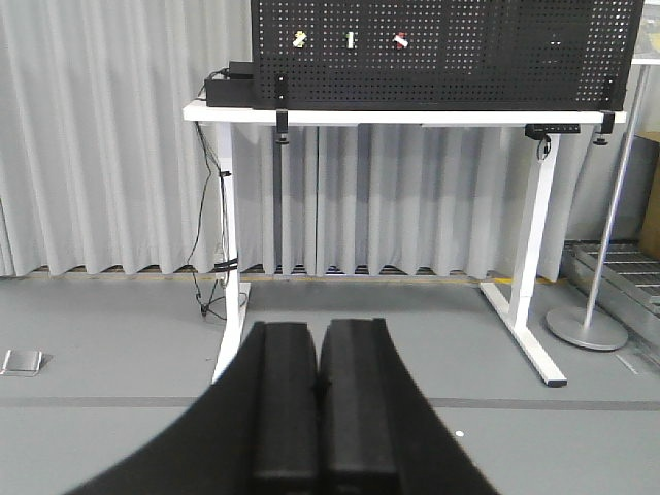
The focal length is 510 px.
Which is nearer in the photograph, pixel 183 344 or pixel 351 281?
pixel 183 344

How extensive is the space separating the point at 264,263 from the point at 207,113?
1012mm

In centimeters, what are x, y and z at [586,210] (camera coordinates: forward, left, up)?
(235.1, -122.8, 6.6)

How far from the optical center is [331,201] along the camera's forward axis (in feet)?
7.019

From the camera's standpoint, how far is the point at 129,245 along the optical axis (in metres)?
2.173

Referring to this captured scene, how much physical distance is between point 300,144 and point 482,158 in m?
0.744

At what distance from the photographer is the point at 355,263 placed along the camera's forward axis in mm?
2267

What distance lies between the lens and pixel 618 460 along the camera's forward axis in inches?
51.69

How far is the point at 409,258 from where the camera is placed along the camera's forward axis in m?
2.224

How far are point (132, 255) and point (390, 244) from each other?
112.1 cm

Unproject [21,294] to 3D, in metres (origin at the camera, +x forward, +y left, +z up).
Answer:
(2.072, 1.204, -0.281)

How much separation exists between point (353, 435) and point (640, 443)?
1.643 m

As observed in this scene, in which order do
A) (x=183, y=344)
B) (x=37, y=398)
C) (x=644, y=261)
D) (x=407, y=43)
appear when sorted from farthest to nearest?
(x=644, y=261)
(x=183, y=344)
(x=37, y=398)
(x=407, y=43)

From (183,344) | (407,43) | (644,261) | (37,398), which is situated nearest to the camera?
(407,43)

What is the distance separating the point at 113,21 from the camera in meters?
1.905

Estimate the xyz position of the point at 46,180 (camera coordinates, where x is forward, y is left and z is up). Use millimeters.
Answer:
(2091, 1111, 181)

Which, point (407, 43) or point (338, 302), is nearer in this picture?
point (407, 43)

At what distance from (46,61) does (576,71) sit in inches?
72.12

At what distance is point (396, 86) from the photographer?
132.1cm

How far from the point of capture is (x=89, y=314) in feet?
6.337

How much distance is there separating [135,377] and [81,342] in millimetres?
308

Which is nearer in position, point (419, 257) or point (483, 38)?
point (483, 38)

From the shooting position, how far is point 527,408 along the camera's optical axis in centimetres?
149.6
